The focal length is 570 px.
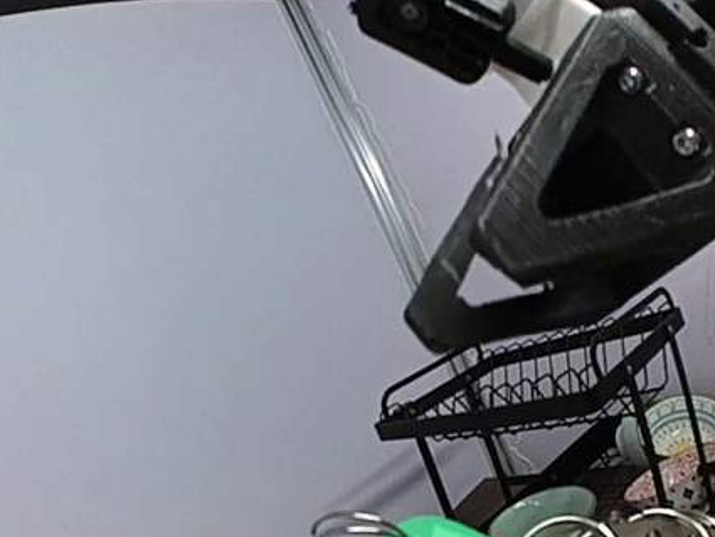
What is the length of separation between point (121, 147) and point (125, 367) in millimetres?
294

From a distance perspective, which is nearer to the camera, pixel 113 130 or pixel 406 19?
pixel 406 19

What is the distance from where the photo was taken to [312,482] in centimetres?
71.2

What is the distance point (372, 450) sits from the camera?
789 millimetres

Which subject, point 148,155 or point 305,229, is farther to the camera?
point 305,229

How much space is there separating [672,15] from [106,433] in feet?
2.090

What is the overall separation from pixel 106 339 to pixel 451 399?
429 millimetres

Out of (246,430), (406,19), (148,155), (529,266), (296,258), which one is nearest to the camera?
(529,266)

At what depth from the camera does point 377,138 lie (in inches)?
37.31

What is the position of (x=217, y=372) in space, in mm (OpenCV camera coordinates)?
(-177, 129, 691)

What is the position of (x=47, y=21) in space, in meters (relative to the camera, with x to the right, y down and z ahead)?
(-0.449, -0.364, 0.690)

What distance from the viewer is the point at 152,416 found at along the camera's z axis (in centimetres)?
61.9

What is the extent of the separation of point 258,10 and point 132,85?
0.312 meters

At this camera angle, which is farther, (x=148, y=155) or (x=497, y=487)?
(x=497, y=487)

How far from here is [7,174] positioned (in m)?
0.602

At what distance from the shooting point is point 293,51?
3.159 ft

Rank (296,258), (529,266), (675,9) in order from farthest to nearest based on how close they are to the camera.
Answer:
(296,258) → (675,9) → (529,266)

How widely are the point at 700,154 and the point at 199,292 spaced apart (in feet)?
2.173

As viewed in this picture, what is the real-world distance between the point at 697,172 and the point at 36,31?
2.747 ft

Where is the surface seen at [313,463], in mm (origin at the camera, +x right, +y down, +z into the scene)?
(-61, 259, 723)

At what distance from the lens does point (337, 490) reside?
0.729 m

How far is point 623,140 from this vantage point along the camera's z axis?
0.435ft

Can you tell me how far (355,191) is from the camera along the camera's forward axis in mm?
941
